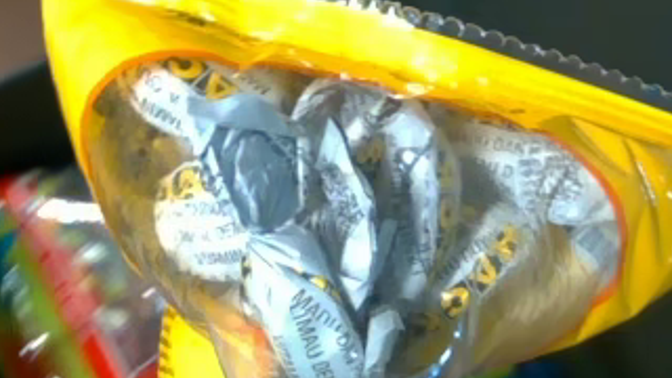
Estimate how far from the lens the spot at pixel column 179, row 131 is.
8.5 centimetres.

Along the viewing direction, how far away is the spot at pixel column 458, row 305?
7.7 centimetres.

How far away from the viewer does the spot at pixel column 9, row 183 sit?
23.3 centimetres.

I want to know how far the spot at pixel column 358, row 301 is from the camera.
7.3 centimetres.

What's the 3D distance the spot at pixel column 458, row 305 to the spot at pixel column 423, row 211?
1.1 centimetres.

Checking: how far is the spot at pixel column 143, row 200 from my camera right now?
8.7 centimetres.

